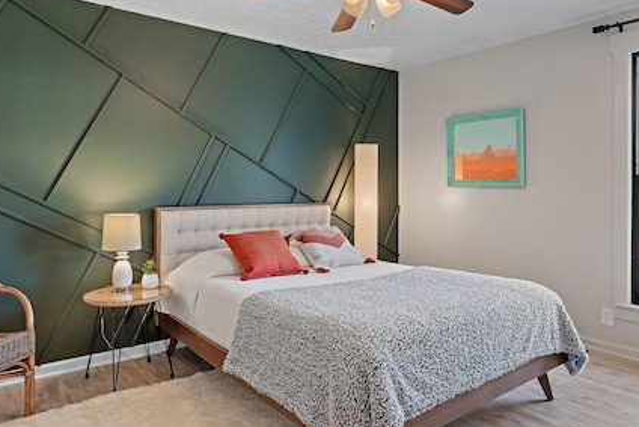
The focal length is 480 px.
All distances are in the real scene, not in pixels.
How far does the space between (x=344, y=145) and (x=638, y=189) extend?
8.64 ft

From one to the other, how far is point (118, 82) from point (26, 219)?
119cm

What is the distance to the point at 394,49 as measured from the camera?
15.2 ft

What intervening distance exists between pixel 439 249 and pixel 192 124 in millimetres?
2871

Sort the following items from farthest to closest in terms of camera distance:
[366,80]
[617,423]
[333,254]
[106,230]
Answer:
1. [366,80]
2. [333,254]
3. [106,230]
4. [617,423]

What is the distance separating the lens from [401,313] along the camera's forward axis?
2423 mm

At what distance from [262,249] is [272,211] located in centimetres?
86

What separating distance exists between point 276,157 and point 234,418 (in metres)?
2.45

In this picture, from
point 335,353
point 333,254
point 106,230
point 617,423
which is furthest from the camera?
point 333,254

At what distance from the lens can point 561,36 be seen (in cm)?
405

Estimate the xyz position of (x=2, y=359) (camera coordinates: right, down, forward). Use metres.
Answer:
(-1.69, 0.77, 2.59)

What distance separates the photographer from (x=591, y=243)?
397 centimetres

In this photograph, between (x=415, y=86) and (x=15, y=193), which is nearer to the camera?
(x=15, y=193)

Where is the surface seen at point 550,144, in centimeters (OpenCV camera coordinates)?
(201, -61, 418)

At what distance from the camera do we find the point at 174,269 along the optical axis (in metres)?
3.84

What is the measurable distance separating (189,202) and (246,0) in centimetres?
168

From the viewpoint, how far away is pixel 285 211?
4541mm

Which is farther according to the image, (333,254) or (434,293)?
(333,254)

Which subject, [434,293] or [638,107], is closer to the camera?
[434,293]

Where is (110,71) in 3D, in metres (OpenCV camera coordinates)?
(-1.58, -1.08, 3.58)

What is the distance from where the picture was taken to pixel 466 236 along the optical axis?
492 centimetres

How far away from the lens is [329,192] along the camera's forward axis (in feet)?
16.4

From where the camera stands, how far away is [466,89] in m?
4.83
